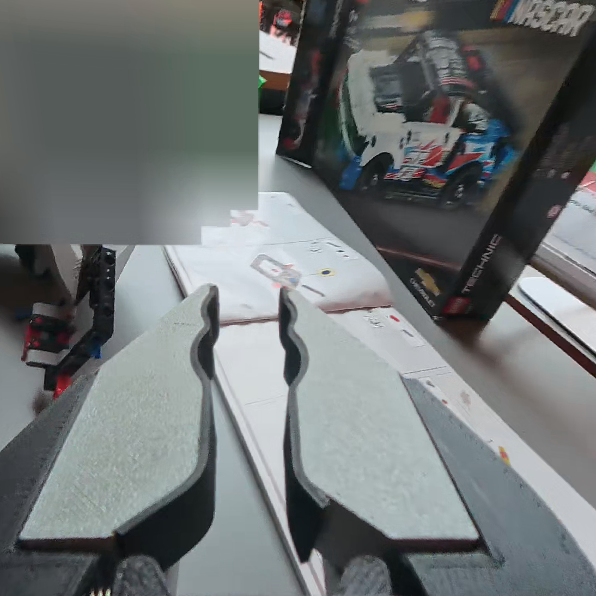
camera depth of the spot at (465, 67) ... 41.3 cm
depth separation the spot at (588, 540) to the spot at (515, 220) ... 11.8 cm
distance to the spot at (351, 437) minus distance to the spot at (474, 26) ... -32.6 cm
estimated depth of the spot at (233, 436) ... 27.0 cm
